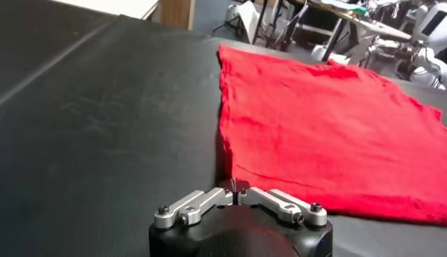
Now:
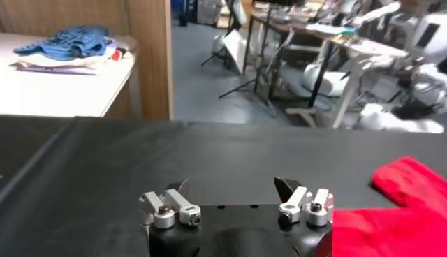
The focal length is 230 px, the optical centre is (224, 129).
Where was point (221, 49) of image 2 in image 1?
[234, 18]
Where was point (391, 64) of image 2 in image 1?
[394, 44]
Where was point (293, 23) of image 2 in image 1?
out of view
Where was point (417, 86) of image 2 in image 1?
[415, 69]
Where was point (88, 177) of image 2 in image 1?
[136, 47]
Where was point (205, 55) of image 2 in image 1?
[218, 22]
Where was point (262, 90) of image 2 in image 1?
hidden
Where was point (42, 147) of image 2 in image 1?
[98, 26]
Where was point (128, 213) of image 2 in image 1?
[167, 68]
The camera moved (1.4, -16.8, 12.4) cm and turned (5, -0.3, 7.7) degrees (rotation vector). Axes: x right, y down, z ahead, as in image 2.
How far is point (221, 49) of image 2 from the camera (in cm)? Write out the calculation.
Same point in image 1: (234, 18)
Lens distortion: small
With the camera's turn undone = (234, 18) rotated by (-5, 0.3, -7.7) degrees = (222, 41)
Shift in y = 41 − 49 = -8 px, too small to triangulate
Depth by eye ≈ 338.1 cm
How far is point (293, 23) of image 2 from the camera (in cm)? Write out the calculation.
Same point in image 1: out of view, so can't triangulate
Depth by eye ≈ 219.3 cm
